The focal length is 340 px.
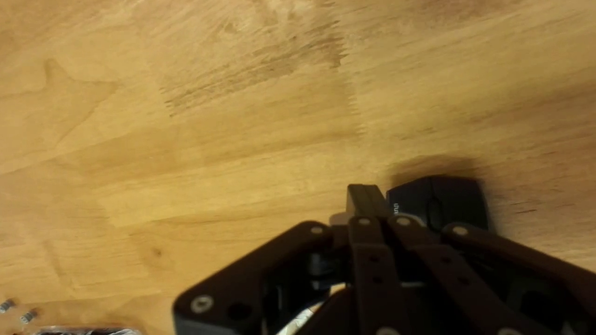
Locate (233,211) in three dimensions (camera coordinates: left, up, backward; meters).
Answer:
(0.052, -0.034, -0.270)

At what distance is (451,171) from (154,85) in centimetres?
21.1

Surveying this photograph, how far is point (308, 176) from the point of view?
23.9 centimetres

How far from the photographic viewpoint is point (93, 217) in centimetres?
31.9

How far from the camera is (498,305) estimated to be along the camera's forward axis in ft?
0.251

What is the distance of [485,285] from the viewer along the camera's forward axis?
0.284 ft

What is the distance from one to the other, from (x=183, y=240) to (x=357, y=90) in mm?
197

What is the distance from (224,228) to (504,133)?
208 mm

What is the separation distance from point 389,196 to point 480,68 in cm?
8.9

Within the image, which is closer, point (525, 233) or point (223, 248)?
point (525, 233)

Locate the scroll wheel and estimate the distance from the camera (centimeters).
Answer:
[434, 211], 19.9 centimeters

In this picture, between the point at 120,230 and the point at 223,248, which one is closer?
the point at 223,248

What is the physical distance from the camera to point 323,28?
20.0 centimetres

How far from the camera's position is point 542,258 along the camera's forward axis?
0.345ft

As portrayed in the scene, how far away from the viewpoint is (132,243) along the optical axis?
31.8cm

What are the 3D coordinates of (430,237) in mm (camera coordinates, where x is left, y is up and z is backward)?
(-46, -24, -119)

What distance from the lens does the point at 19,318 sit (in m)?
0.433
